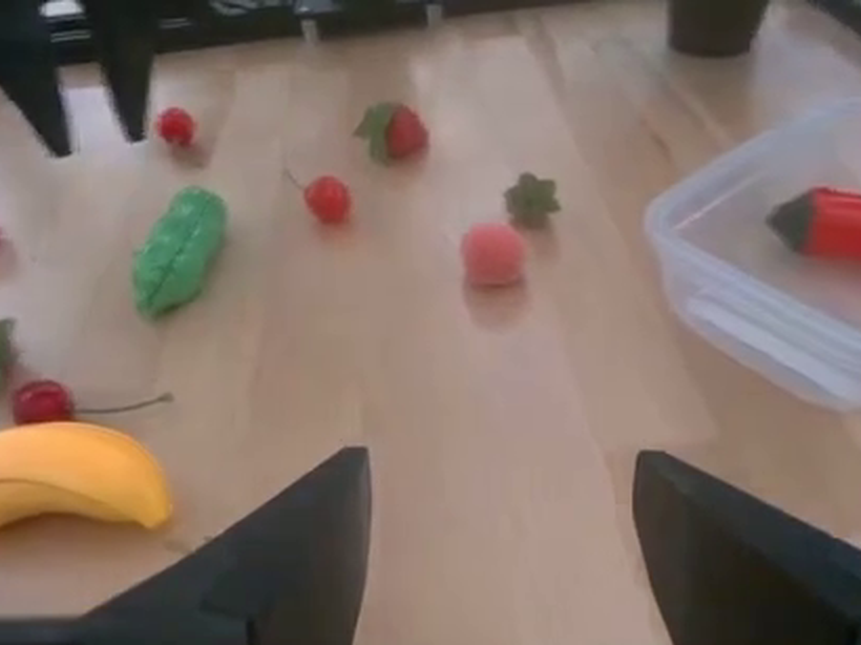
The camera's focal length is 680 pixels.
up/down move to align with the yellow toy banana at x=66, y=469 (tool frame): 60 millimetres down
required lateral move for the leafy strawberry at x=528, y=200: right
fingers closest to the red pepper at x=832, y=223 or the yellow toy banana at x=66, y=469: the yellow toy banana
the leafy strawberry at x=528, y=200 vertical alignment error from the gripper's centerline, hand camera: 17 millimetres up
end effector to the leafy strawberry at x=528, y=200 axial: 273 millimetres
